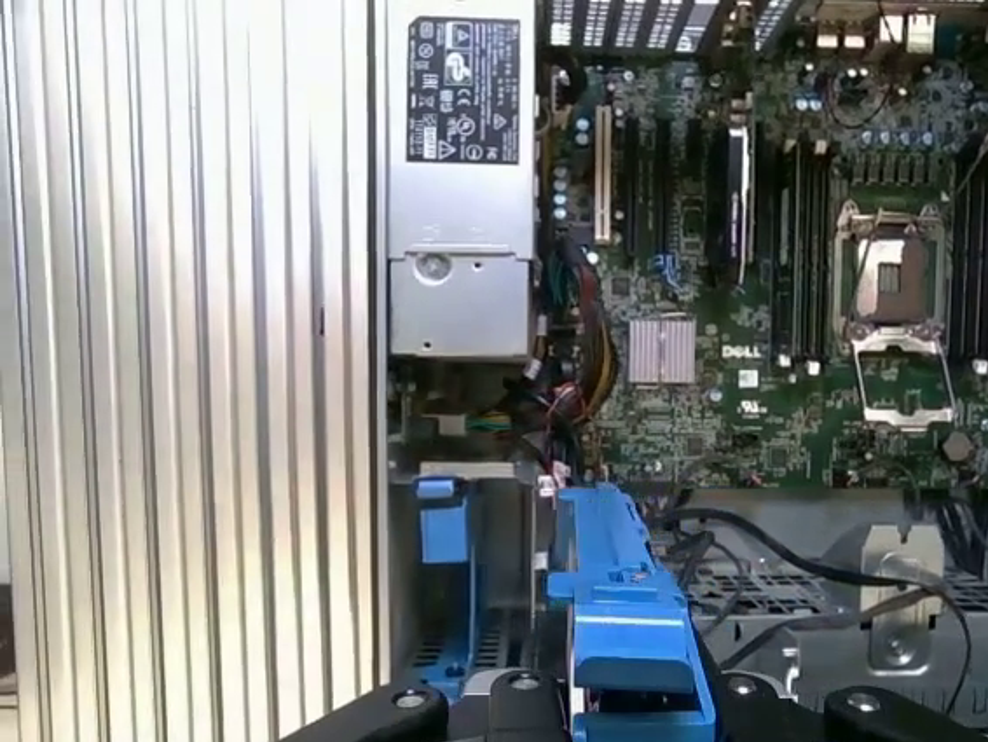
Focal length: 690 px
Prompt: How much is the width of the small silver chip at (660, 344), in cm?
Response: Approximately 4.5 cm.

